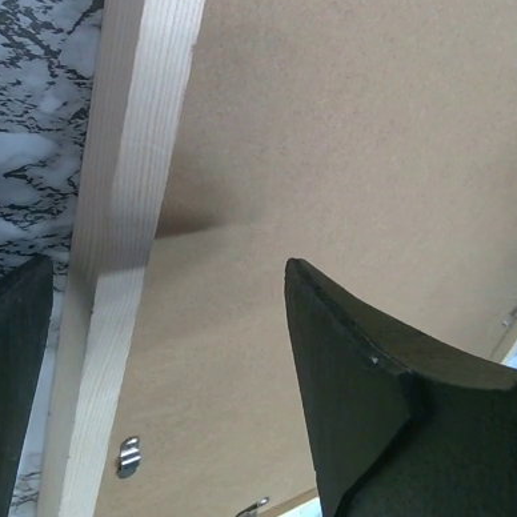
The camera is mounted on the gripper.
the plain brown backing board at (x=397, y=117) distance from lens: 18 cm
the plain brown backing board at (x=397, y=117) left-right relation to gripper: Right
